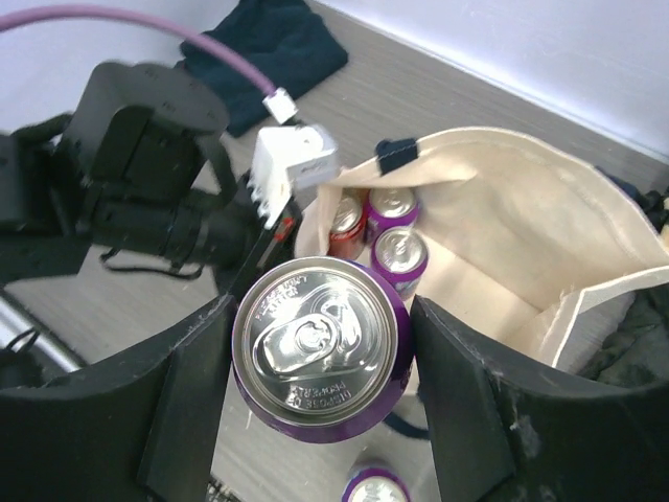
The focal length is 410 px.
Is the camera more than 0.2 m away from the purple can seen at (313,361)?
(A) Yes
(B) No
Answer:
(B)
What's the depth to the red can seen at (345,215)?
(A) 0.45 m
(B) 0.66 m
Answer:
(A)
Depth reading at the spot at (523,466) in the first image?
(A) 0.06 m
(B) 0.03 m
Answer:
(A)
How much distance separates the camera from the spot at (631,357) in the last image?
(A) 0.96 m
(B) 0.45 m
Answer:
(B)
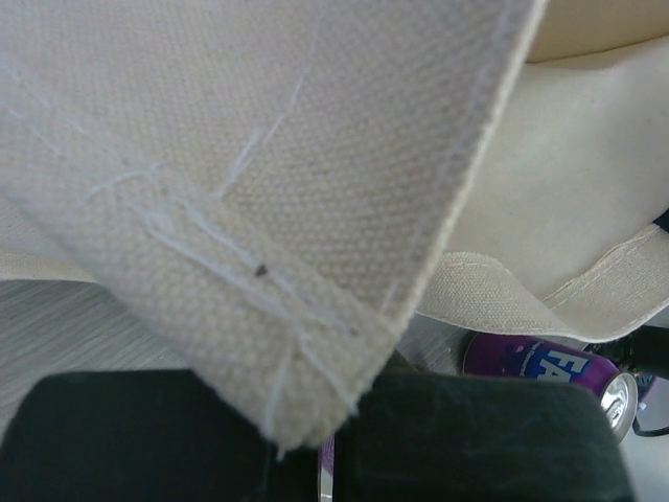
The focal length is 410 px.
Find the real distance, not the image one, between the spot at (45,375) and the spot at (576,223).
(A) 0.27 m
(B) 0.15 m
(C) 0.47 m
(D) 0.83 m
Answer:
(A)
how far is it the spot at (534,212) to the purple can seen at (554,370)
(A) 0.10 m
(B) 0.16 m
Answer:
(B)
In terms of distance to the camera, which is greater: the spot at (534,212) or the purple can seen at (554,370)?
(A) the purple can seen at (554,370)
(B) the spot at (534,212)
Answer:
(A)
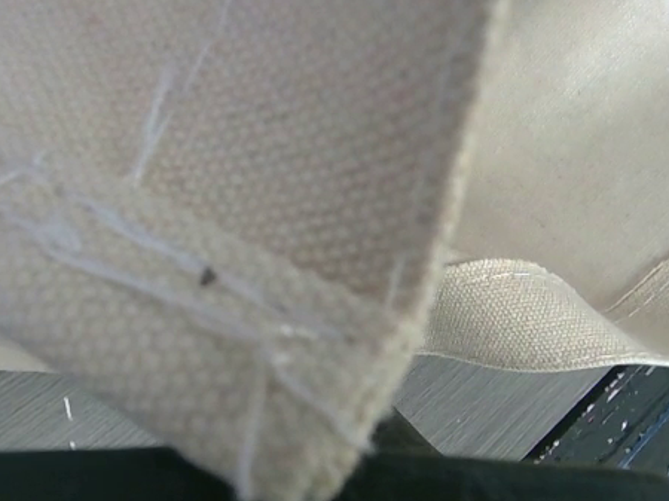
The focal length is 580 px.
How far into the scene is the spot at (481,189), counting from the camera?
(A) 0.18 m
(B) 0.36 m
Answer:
(A)
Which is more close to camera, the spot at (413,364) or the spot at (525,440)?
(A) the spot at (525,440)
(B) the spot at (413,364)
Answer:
(B)
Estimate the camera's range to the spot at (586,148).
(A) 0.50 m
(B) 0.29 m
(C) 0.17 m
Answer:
(C)
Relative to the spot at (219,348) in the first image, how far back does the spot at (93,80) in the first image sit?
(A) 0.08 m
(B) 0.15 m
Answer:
(A)
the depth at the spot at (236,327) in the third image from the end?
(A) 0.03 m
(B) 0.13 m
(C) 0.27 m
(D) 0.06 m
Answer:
(B)
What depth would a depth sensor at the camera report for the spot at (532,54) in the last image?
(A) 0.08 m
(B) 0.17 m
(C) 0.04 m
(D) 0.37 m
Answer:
(B)
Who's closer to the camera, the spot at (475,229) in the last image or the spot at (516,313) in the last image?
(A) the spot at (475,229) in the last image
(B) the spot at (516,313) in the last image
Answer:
(B)
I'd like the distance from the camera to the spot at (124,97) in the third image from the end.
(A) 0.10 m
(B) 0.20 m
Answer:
(B)
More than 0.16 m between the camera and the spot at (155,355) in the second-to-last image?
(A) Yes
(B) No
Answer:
(A)
